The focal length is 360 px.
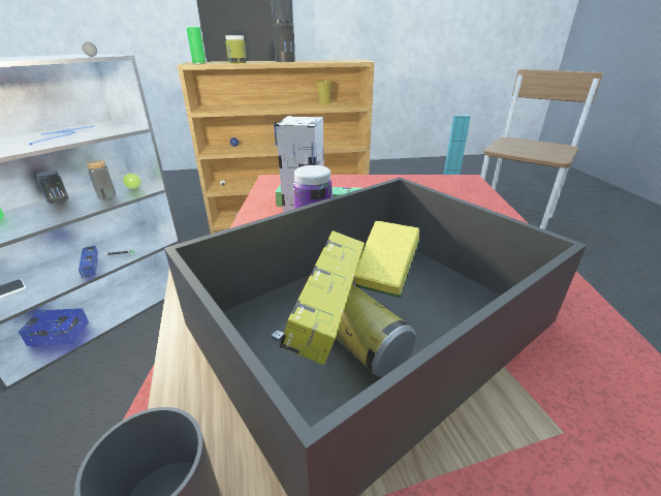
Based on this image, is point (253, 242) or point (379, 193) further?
point (379, 193)

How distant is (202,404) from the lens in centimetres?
37.9

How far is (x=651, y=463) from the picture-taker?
1.065 feet

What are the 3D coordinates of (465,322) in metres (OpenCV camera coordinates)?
(0.117, 0.065, 0.310)

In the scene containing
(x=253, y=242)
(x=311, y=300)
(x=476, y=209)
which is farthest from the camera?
(x=476, y=209)

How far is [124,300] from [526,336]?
1.655m

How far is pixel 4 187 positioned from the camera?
1.264m

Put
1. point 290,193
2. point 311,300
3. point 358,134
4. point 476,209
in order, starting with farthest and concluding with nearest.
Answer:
point 358,134
point 290,193
point 476,209
point 311,300

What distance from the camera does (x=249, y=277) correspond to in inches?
19.90

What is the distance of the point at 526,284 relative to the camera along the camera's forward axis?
14.07 inches

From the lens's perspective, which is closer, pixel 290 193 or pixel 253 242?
pixel 253 242

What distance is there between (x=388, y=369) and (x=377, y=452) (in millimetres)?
112

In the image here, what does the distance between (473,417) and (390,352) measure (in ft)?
0.338

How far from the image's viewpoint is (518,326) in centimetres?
38.9

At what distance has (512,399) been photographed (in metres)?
0.382

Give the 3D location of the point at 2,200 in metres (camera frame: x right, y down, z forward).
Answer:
(-1.163, -0.167, 1.271)

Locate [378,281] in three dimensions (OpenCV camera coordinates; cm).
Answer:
(5.7, 4.0, 42.7)

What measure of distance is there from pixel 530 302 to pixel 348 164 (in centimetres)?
164.5

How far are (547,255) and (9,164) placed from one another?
1.643 m

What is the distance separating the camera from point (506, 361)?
41.6cm

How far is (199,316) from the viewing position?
37.3cm

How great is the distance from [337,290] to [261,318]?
16.8 cm
